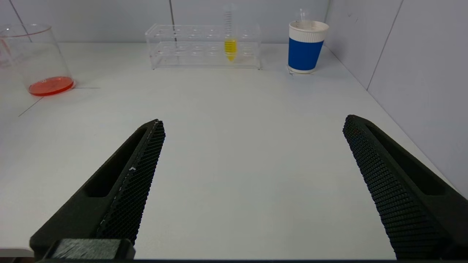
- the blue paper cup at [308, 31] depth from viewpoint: 441 millimetres.
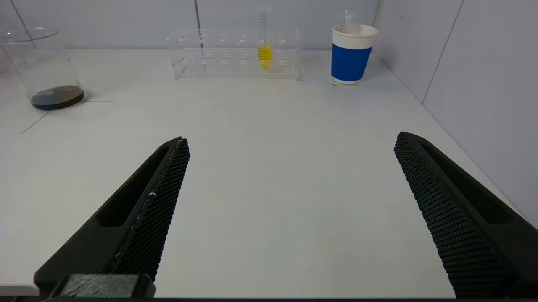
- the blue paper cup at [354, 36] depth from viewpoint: 441 millimetres.
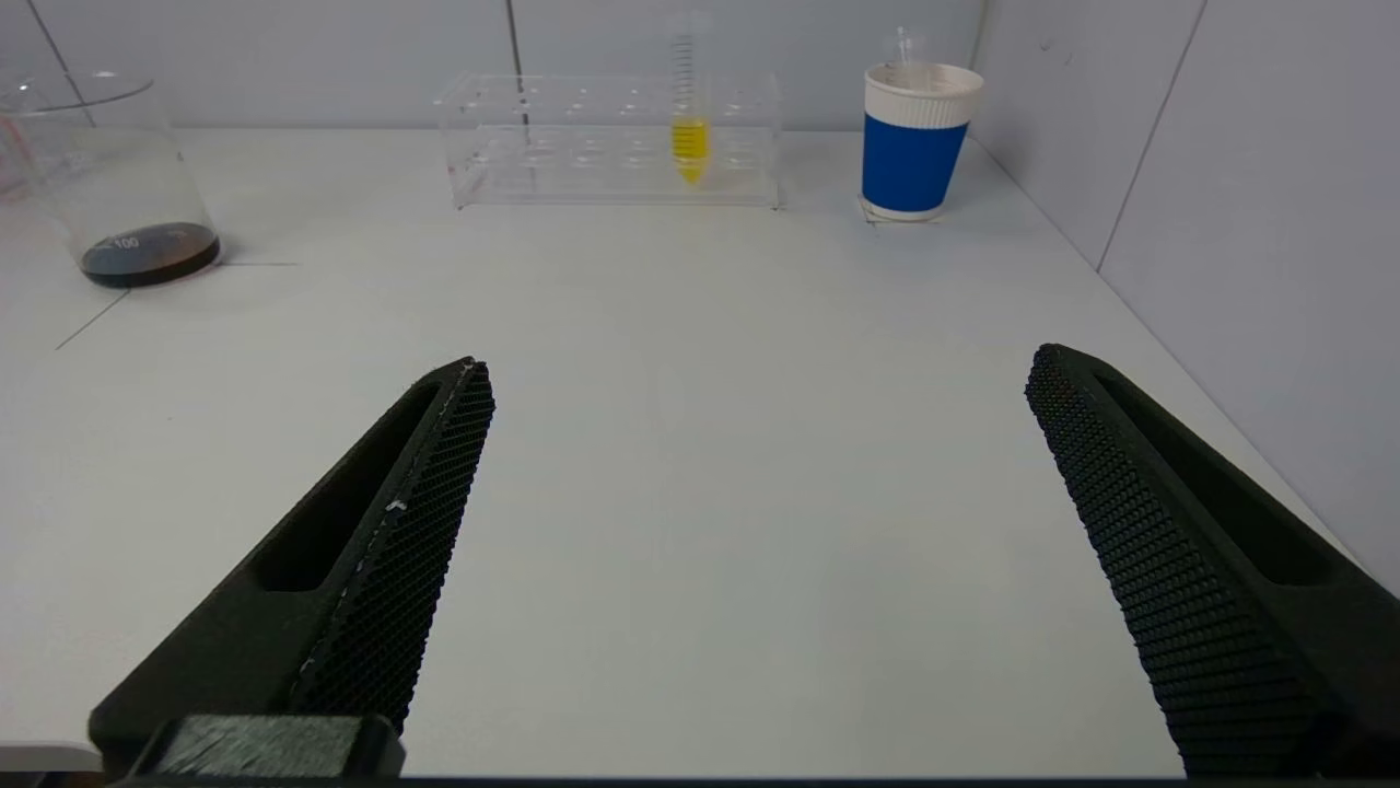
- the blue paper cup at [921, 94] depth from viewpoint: 441 millimetres.
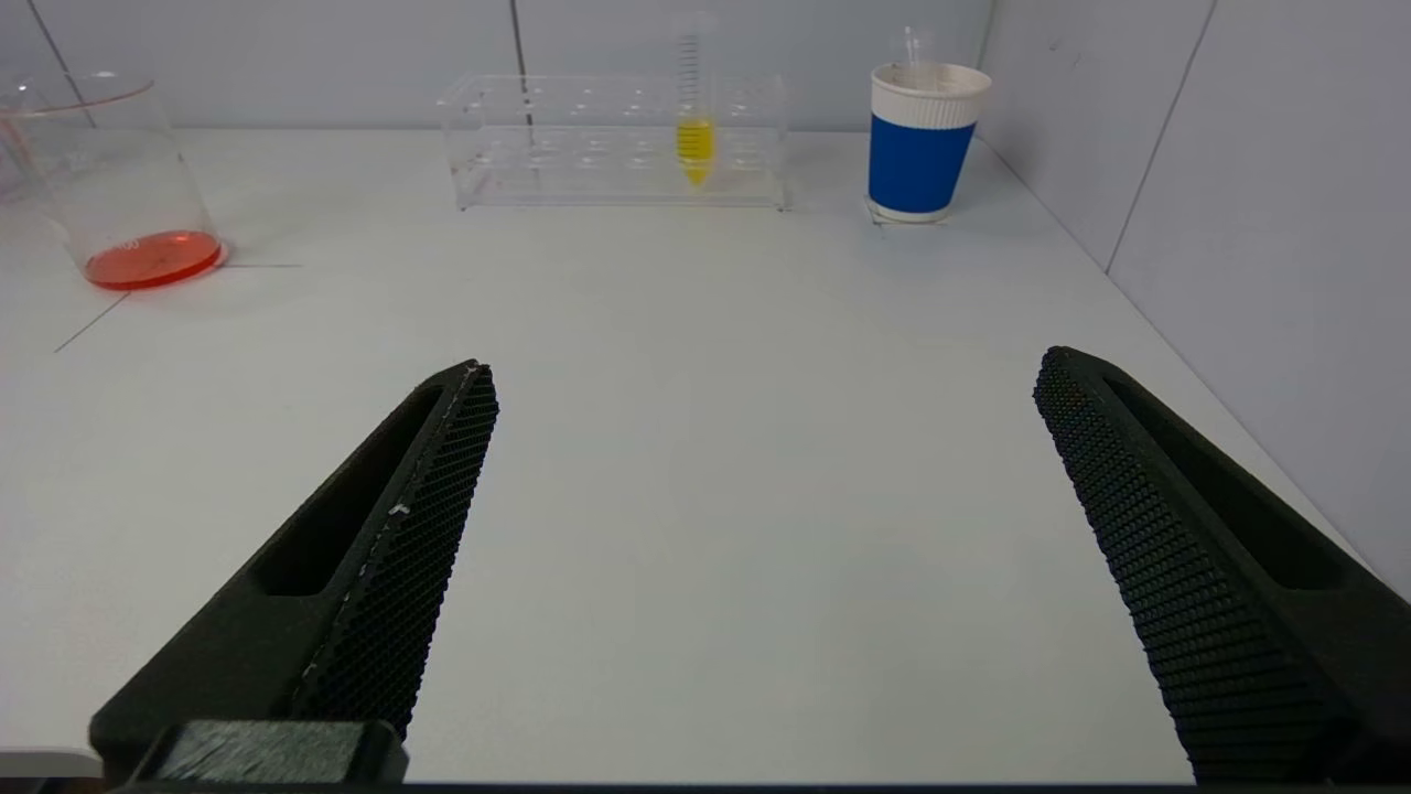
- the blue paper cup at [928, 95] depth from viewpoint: 441 millimetres.
